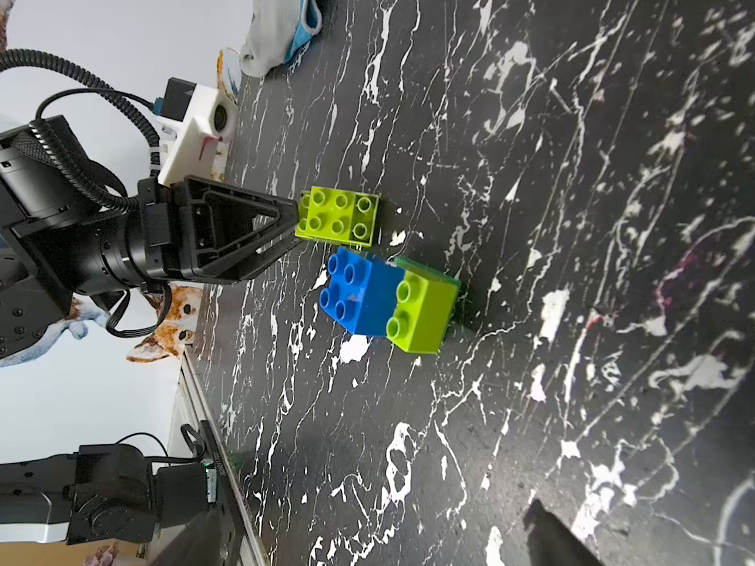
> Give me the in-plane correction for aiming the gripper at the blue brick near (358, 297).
0.9 cm to the left; 1.4 cm up
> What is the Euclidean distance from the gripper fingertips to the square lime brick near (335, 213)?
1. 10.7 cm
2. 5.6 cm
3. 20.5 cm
3
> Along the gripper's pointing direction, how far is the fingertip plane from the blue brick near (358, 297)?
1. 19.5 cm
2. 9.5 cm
2
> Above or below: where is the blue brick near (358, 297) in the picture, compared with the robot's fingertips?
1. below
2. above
2
